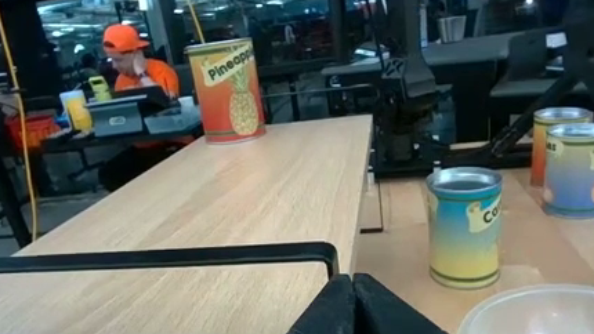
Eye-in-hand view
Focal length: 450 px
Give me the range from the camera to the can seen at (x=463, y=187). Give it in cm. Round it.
40 centimetres
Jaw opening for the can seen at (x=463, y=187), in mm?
61 millimetres
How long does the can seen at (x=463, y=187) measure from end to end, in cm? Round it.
11 centimetres
